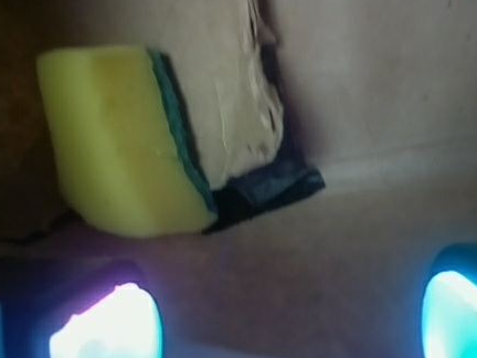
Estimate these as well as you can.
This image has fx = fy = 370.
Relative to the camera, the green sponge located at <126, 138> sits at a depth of 10.8 cm.
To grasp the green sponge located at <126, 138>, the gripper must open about 4.2 cm.
